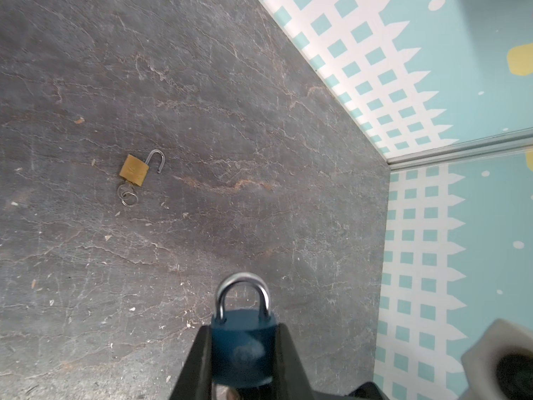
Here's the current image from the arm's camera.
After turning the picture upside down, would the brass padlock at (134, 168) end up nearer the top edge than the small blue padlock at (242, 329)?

no

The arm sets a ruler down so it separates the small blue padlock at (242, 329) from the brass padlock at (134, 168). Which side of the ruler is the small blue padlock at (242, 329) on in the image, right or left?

right

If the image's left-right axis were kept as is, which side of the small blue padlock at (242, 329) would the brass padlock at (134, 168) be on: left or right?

left

